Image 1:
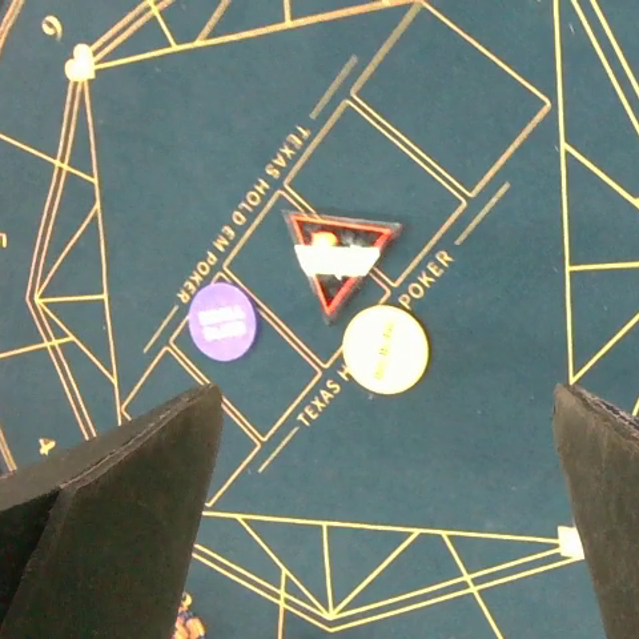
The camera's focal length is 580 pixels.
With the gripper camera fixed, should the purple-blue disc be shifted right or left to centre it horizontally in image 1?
Right
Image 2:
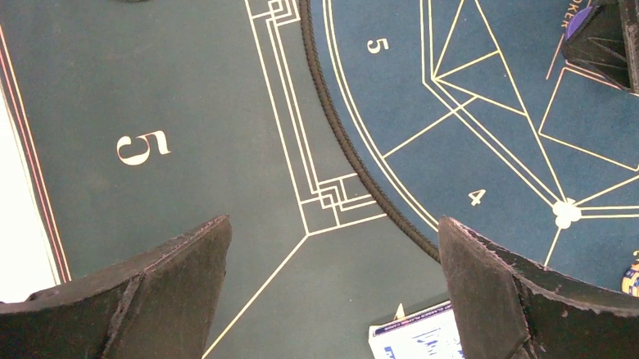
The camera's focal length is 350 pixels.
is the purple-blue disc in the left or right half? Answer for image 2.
Right
